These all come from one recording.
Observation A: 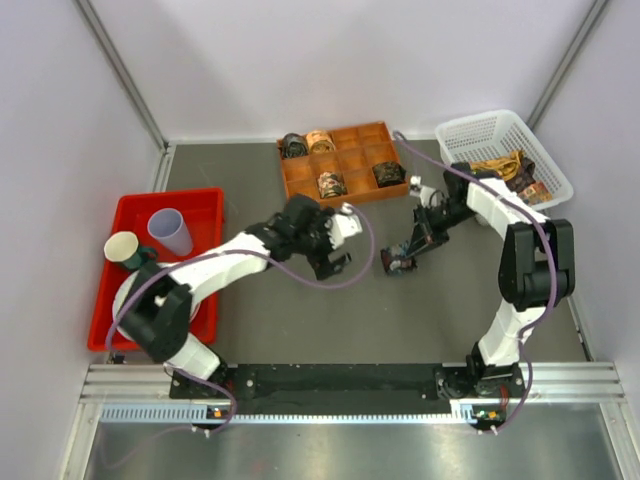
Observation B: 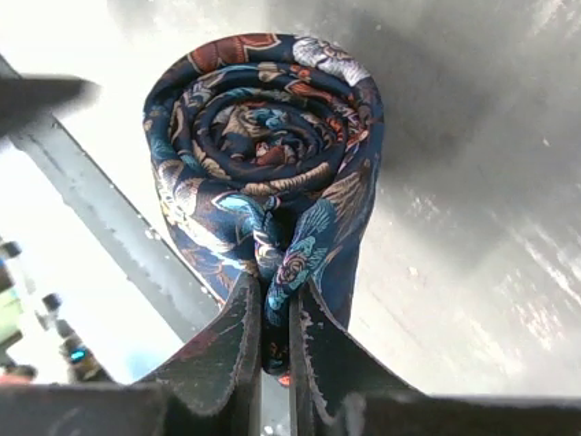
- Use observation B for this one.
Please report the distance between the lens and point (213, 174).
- ~12.6 centimetres.
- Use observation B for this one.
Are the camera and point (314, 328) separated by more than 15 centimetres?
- No.
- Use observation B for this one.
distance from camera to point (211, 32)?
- ~21.8 centimetres.
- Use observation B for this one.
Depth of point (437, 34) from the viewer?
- ~14.5 centimetres.
